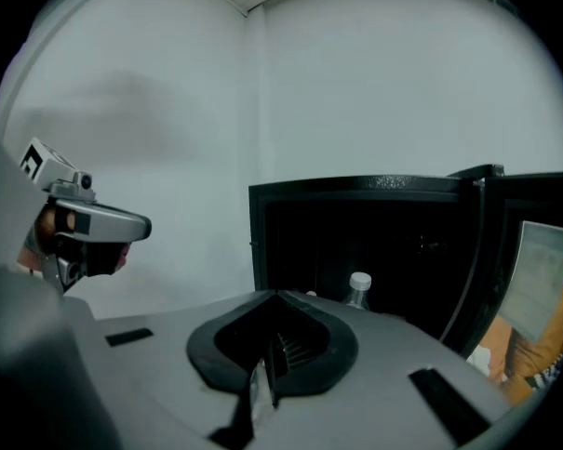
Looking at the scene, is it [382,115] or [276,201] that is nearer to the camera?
[276,201]

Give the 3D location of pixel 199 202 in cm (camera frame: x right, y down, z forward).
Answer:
(-31.7, -8.9, 49.4)

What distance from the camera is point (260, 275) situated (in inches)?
10.71

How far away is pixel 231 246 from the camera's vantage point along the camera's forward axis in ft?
2.09

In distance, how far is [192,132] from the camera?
16.90 inches

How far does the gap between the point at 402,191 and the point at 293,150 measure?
19.43 inches

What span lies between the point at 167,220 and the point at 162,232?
0.141ft

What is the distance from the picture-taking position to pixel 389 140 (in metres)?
0.37

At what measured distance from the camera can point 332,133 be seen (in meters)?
0.46

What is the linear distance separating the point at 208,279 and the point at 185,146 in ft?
1.76

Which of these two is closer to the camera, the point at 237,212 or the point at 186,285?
the point at 186,285

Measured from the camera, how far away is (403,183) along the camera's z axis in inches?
5.53

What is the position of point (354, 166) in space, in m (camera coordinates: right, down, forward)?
(0.260, -0.208, 0.451)

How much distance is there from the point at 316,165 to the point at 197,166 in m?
0.46

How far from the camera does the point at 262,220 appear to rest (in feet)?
0.82

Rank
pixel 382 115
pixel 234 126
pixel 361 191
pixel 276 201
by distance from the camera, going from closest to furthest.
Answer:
pixel 361 191 → pixel 276 201 → pixel 382 115 → pixel 234 126

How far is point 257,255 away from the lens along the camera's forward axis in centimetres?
26.8

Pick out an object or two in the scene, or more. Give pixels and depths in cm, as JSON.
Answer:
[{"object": "white cap", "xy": [360, 279], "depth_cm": 23.8}]
